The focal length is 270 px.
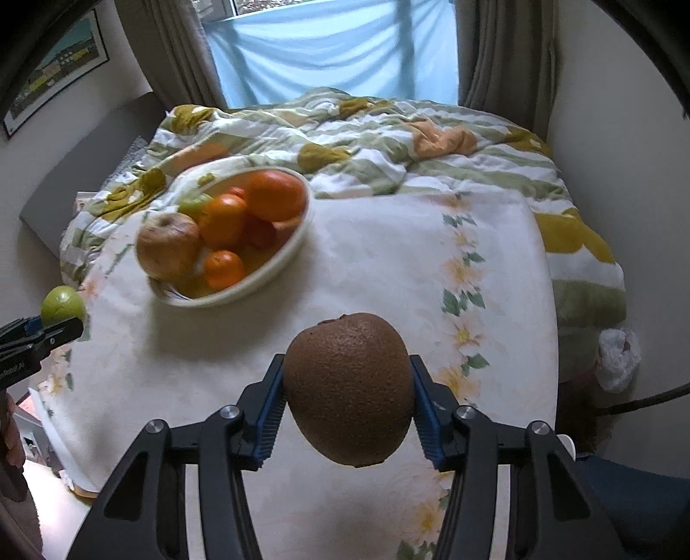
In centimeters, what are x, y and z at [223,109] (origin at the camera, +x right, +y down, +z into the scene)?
(-70.4, -106.8, 113.2)

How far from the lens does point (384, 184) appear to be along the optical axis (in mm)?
545

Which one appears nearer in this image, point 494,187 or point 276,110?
point 494,187

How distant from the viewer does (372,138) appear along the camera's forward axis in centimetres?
68.2

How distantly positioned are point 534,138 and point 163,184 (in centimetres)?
140.6

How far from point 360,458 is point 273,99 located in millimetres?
1680

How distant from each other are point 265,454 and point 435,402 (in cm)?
5.8

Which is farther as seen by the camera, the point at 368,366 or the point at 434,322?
the point at 434,322

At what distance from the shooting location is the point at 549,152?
629mm

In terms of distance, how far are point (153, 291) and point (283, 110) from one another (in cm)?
95.0

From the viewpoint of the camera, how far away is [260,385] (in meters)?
0.091

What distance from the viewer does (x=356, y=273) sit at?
0.753 ft

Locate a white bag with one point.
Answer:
[616, 357]

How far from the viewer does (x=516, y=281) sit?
197 millimetres

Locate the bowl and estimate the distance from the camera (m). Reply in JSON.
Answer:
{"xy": [284, 254], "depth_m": 0.207}

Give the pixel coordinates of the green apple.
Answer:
(62, 303)

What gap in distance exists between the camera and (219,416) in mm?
71

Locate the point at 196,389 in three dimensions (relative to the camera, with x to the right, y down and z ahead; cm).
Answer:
(-12.6, 8.1, 18.9)

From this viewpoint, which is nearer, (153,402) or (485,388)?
(485,388)

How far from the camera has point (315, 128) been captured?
84.0 cm

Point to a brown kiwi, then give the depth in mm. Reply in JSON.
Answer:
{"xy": [349, 387], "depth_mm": 85}
